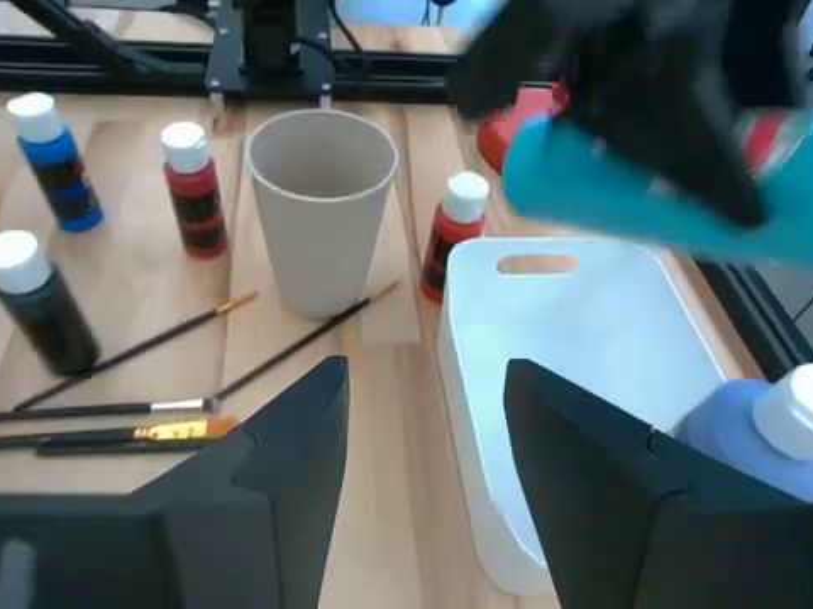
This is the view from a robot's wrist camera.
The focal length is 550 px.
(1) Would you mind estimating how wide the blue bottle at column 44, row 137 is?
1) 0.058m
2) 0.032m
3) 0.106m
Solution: 2)
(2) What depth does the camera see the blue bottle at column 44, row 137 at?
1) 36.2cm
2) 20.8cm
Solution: 1)
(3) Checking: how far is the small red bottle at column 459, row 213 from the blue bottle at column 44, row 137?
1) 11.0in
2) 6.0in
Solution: 1)
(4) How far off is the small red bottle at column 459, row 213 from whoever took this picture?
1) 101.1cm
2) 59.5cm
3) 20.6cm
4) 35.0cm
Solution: 4)
